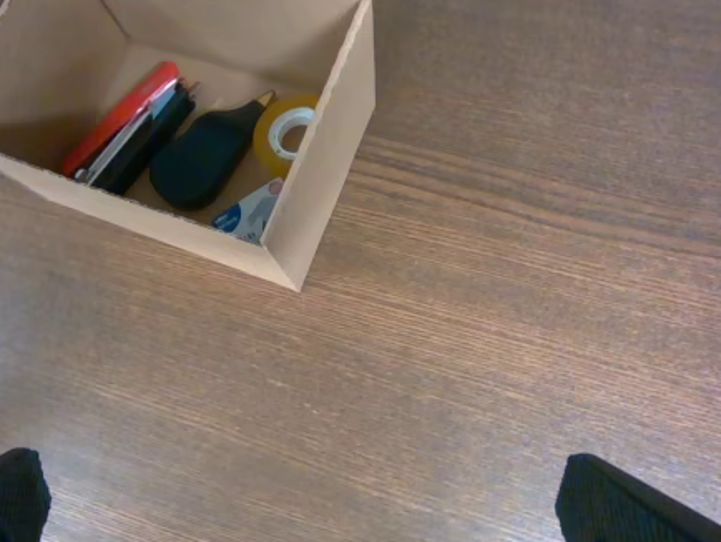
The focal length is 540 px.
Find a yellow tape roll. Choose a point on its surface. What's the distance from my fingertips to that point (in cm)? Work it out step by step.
Where the fingertips would meet: pixel (303, 477), depth ≈ 9.5 cm
Yellow tape roll: pixel (288, 115), depth ≈ 34.1 cm
Ahead = object depth - fingertip depth = 34.1 - 9.5 = 24.6 cm
Right of the fingertips ≈ -1.0 cm
Down from the fingertips ≈ -13.8 cm
Total distance = √(ahead² + right² + down²) = √(24.6² + (-1.0)² + (-13.8)²) = 28.2 cm
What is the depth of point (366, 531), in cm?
30.1
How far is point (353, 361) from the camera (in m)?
0.322
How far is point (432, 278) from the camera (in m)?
0.325
